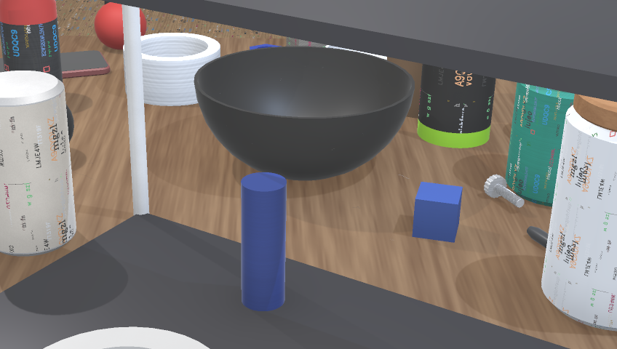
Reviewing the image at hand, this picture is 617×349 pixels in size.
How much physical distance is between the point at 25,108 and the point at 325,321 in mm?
247

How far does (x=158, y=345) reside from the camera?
508 mm

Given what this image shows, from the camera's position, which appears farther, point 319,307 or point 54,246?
point 54,246

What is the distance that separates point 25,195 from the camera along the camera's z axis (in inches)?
26.55

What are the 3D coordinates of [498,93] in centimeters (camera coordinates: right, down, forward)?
(20.6, -8.8, 104.6)

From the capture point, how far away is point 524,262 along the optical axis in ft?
2.323

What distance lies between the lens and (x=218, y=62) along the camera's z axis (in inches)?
34.54

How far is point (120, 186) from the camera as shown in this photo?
80.9 centimetres

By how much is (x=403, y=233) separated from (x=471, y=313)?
4.65 inches

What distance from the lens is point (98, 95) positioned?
1.007 meters

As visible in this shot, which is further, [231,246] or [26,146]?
[231,246]

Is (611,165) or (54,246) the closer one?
(611,165)

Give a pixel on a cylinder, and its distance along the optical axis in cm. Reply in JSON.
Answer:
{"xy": [263, 241], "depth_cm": 60.7}

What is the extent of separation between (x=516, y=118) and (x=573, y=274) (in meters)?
0.200

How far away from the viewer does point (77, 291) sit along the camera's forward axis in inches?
25.41

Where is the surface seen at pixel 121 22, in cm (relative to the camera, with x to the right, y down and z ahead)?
(-21.7, -17.7, 111.8)

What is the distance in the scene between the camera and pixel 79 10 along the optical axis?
4.365m

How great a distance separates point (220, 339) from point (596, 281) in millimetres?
241
